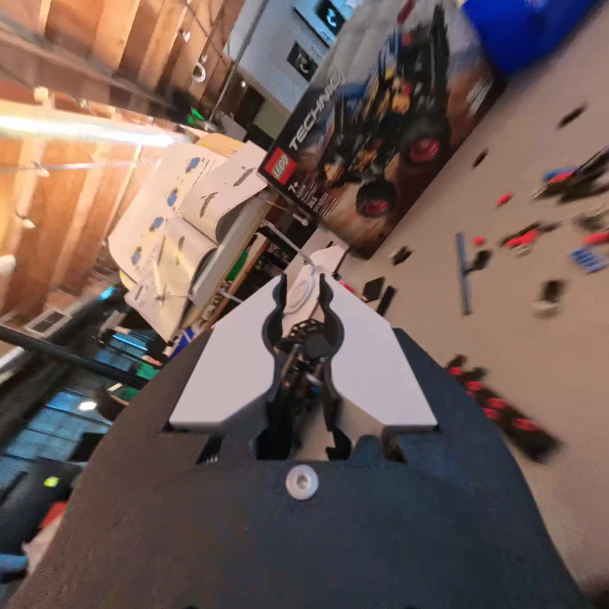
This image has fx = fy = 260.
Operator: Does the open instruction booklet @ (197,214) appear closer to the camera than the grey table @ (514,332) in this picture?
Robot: no
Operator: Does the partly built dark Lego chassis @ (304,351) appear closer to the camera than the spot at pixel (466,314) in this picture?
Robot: no
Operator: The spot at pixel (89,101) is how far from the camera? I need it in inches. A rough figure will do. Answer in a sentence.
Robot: The range from the camera to the spot at pixel (89,101) is 110 inches.
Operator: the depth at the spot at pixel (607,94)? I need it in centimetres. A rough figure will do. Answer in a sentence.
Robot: In camera coordinates, the spot at pixel (607,94) has a depth of 20 centimetres.
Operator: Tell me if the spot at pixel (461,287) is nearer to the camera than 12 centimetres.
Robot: no
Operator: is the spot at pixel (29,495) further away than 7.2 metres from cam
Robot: no
